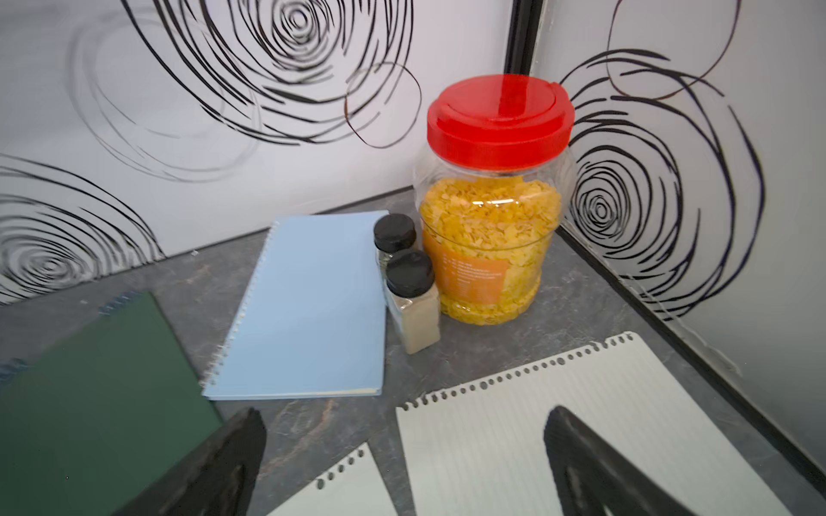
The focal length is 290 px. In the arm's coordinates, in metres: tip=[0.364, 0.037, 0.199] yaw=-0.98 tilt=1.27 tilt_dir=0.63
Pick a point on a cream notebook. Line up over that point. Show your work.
Cream notebook: at (471, 428)
Spot straight below the gripper: (431, 513)
Offset right in the image ≈ 0.040 m
Offset up in the image ≈ 0.054 m
Image right, in the arm's axes = (cos(yaw), sin(yaw)) = (cos(-0.98), sin(-0.98)) = (0.557, -0.830)
Image up, in the arm's axes = (-sin(yaw), cos(yaw)) = (0.830, 0.557)
Move = offset right × image right + offset up × image up = 0.040 × (0.557, -0.830) + 0.054 × (0.830, 0.557) = (0.067, -0.003) m
Target = tip + move = (0.364, 0.037) + (0.067, -0.003) = (0.431, 0.034) m
Distance to move = √(0.067² + (-0.003)²) = 0.067 m
Lined up before the move (within 0.02 m)? 0.067 ≥ 0.02, so no
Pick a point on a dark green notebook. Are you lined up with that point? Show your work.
Dark green notebook: at (107, 413)
Spot straight below the gripper: (431, 513)
Offset right in the image ≈ -0.328 m
Offset up in the image ≈ 0.073 m
Image right, in the arm's axes = (cos(yaw), sin(yaw)) = (cos(-0.98), sin(-0.98)) = (0.557, -0.830)
Image up, in the arm's axes = (-sin(yaw), cos(yaw)) = (0.830, 0.557)
Move = offset right × image right + offset up × image up = -0.328 × (0.557, -0.830) + 0.073 × (0.830, 0.557) = (-0.122, 0.313) m
Target = tip + move = (0.364, 0.037) + (-0.122, 0.313) = (0.242, 0.350) m
Distance to move = √((-0.122)² + 0.313²) = 0.336 m
Lined up (within 0.02 m)? 0.336 ≥ 0.02, so no
